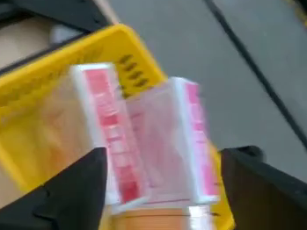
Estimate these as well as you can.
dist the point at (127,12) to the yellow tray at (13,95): 135.7 centimetres.
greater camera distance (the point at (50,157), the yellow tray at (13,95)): The point at (50,157).
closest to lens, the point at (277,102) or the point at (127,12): The point at (127,12).
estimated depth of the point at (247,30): 182.8 centimetres.
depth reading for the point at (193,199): 14.6 centimetres.
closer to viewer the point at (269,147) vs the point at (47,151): The point at (47,151).
